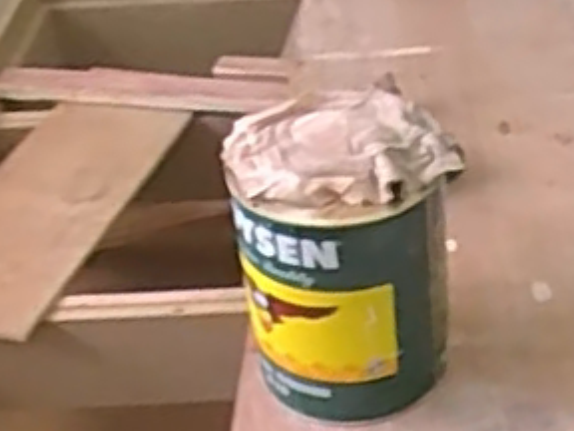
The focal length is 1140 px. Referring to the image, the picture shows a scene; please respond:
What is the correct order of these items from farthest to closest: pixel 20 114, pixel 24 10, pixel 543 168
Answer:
pixel 24 10 → pixel 20 114 → pixel 543 168

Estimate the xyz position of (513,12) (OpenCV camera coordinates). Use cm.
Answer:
(29.4, -26.4, 145.3)

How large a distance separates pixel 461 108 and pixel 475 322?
14.06 inches

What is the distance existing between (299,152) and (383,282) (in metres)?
0.117

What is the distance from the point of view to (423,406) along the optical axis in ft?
3.024

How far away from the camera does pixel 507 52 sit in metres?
1.362

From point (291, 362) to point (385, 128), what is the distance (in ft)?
0.650

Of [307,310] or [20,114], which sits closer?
[307,310]

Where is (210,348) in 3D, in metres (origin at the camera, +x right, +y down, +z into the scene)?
(-0.088, 0.156, 1.375)

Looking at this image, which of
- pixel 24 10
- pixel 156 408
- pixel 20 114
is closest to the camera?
pixel 156 408

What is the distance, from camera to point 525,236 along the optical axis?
107.9 cm

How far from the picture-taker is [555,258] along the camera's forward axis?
1051 mm

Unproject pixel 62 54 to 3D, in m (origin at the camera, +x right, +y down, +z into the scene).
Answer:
(-0.366, -0.266, 1.941)

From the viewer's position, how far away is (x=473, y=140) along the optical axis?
1207mm

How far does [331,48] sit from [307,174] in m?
0.636

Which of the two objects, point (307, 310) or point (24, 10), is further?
point (24, 10)

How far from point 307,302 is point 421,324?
0.098 metres

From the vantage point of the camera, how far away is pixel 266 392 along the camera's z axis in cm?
95.4

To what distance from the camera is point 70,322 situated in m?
1.347

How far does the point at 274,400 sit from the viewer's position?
941 mm

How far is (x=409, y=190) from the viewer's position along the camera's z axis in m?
0.810

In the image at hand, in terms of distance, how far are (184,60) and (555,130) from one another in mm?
848
